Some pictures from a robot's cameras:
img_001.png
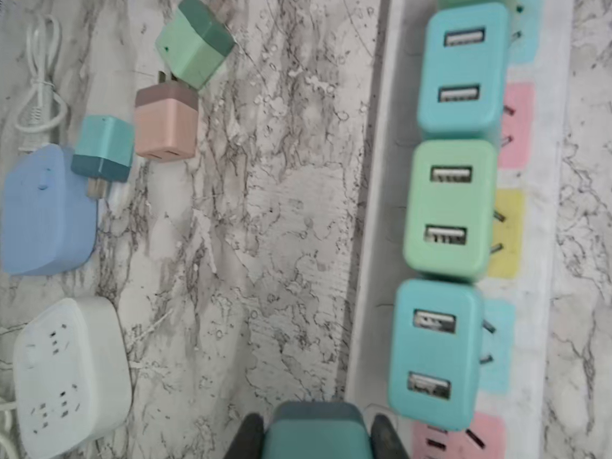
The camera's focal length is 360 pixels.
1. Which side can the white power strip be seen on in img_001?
left
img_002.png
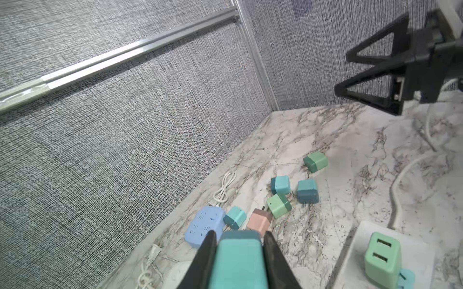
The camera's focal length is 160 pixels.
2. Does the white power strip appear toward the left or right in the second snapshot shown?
right
